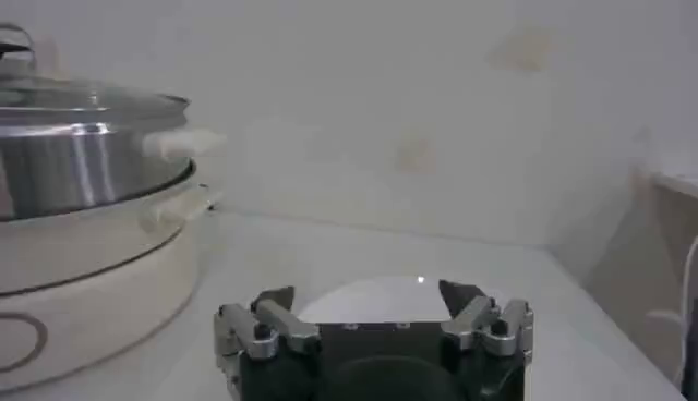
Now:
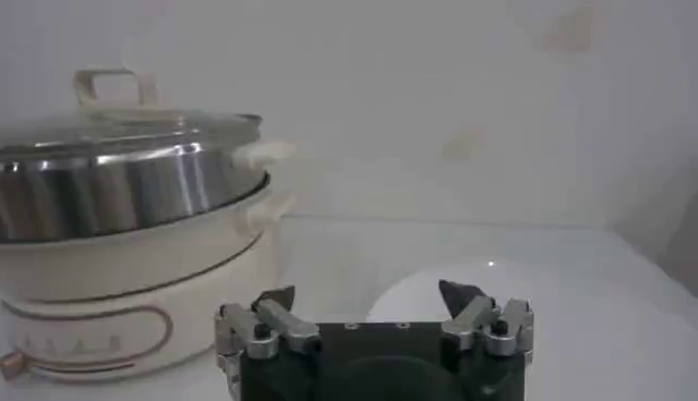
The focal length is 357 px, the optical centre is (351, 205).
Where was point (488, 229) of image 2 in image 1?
[430, 241]
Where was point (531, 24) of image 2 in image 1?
[488, 39]
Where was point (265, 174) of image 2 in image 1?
[190, 164]
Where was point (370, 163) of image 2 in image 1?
[316, 163]
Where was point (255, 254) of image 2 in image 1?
[167, 255]
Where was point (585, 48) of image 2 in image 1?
[537, 70]
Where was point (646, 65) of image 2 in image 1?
[590, 95]
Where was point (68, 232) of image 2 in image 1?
out of view
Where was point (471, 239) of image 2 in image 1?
[412, 250]
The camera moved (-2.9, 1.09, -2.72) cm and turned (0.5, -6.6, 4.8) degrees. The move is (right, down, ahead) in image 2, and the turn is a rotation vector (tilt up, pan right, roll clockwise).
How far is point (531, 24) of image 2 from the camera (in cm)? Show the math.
In image 1: (488, 39)
Lens distortion: small
Corrected for the turn = (488, 39) rotated by (-0.5, 6.6, -4.8) degrees = (522, 21)
Parallax in x = 522 - 531 = -9 px, too small to triangulate
Depth by eye: about 53.2 cm
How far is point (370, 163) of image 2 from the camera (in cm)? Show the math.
In image 1: (316, 163)
Lens distortion: small
Corrected for the turn = (316, 163) rotated by (-0.5, 6.6, -4.8) degrees = (354, 168)
Parallax in x = 354 - 370 = -16 px
Pixels from centre = 354 - 351 = 3 px
Depth = (focal length * move right - pixels from centre * move ahead) / parallax = (357 * (-2.9) - 3 * (-2.72)) / (-16) = (-1035.3 - (-8.16)) / (-16) = -1027.14 / (-16) = 64.2 cm
